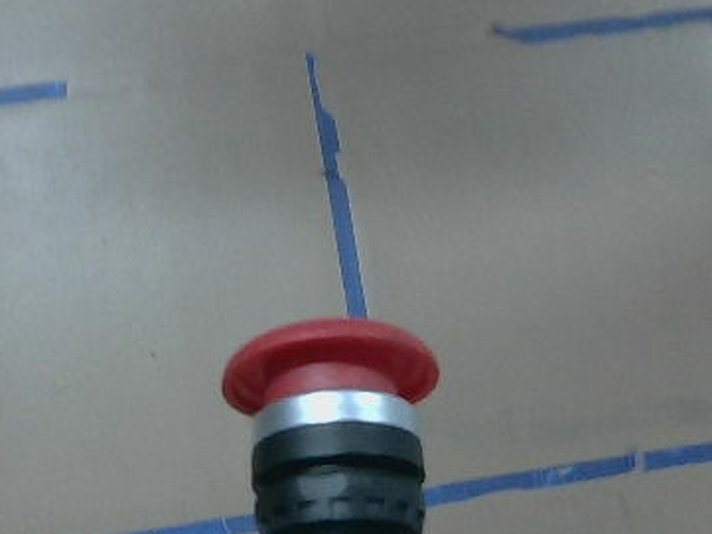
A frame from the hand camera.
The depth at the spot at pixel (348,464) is 150 millimeters.
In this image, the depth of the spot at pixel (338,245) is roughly 488 millimeters.
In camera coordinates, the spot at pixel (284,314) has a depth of 477 millimeters.
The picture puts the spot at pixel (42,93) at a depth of 489 millimeters.
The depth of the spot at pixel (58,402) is 455 millimeters.
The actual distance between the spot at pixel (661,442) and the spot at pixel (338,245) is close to 198 millimeters.
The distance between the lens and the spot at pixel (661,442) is 484 millimeters.
